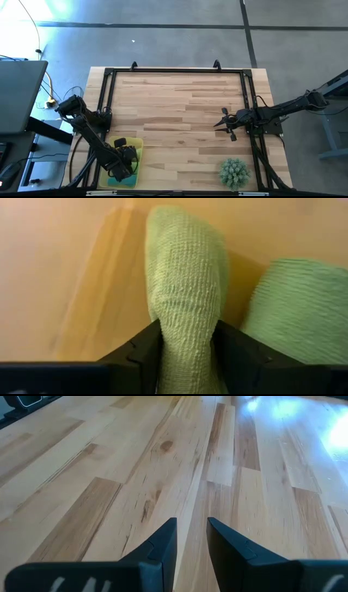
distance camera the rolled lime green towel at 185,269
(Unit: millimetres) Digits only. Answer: 89
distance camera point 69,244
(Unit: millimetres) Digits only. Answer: 122
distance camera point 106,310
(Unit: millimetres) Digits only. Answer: 126
